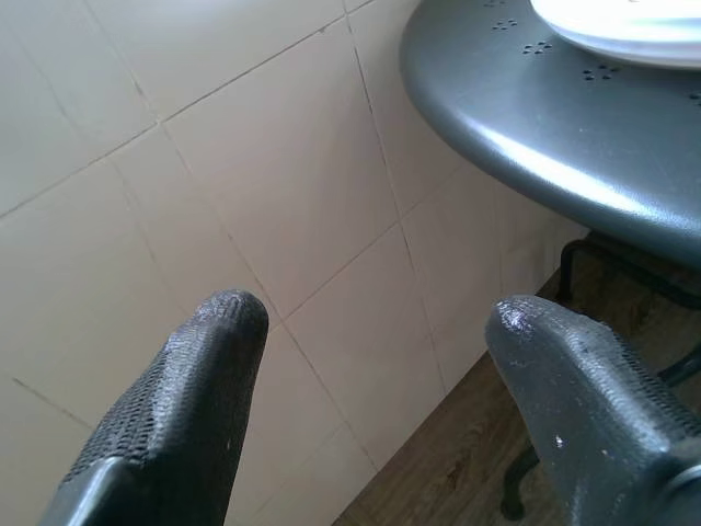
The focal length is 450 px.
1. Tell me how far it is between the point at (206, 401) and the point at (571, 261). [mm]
about 988 mm
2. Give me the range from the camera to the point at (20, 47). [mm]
about 262 mm
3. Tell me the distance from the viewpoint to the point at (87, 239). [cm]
about 32.6 cm
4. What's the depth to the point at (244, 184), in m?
about 0.399 m
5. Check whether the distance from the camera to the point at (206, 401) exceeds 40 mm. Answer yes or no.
yes
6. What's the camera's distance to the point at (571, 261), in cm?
about 93.1 cm
